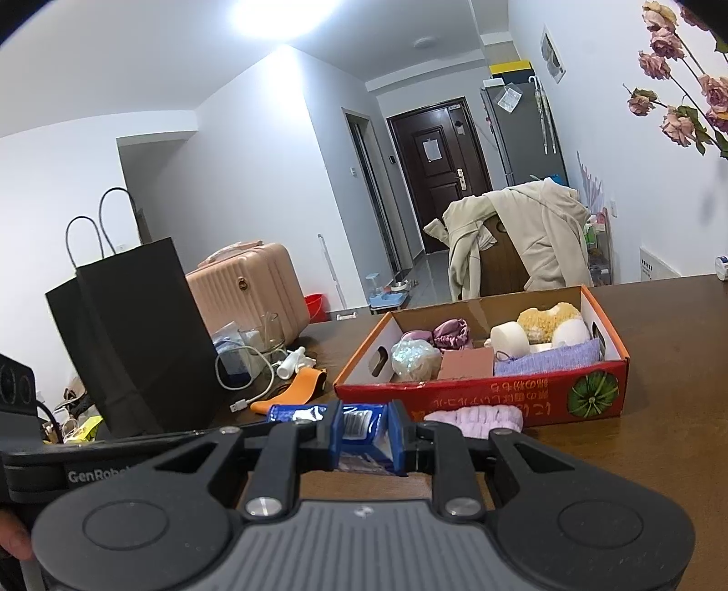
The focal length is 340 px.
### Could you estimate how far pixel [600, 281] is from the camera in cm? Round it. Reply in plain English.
Its depth is about 170 centimetres.

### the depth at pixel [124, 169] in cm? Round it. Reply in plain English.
About 309 centimetres from the camera.

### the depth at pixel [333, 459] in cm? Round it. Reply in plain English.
It's 9 centimetres away.

